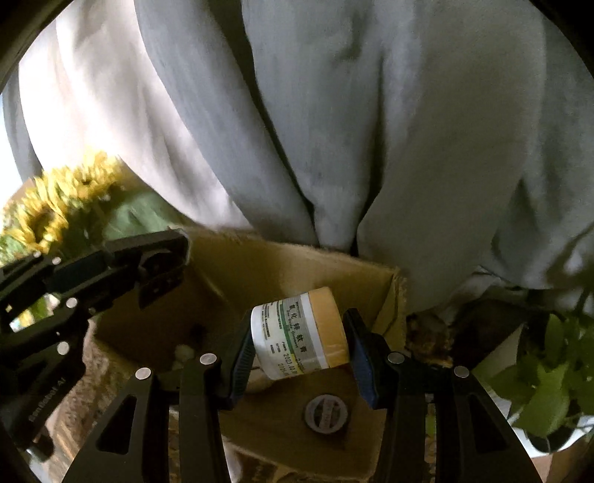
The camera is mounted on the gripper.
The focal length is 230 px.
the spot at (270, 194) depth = 6.9 in.
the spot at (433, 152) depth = 3.2 in.
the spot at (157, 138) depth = 7.9 in.
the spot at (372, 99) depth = 4.5 in.
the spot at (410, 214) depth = 4.8 in.
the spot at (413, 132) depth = 3.3 in.
